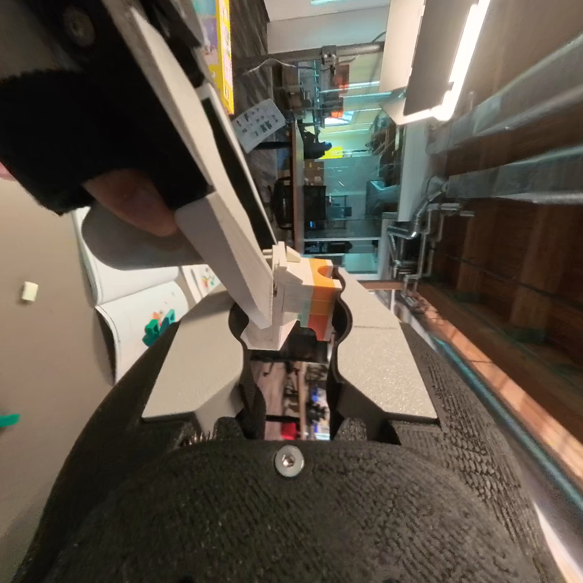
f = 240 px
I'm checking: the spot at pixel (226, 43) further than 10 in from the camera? Yes.
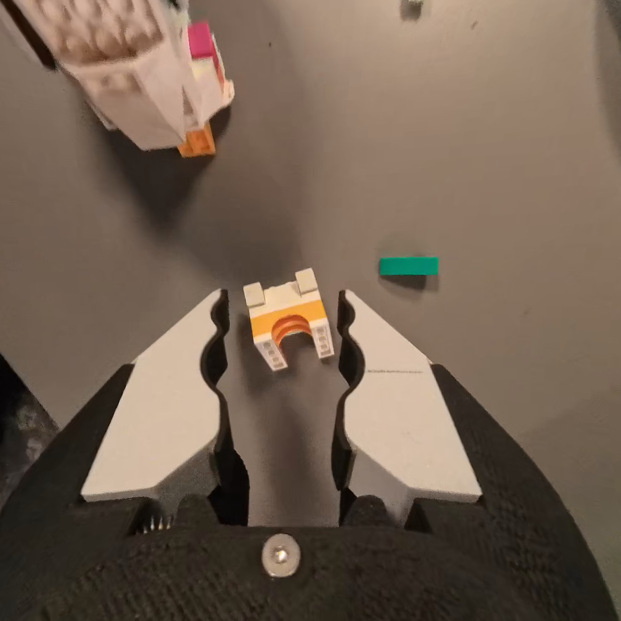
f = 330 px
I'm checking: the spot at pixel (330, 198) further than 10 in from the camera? No.
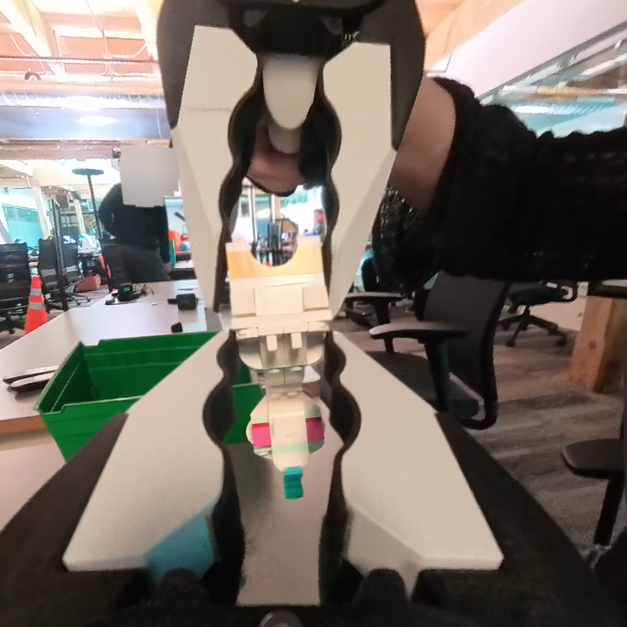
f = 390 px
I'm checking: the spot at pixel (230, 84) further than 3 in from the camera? Yes.
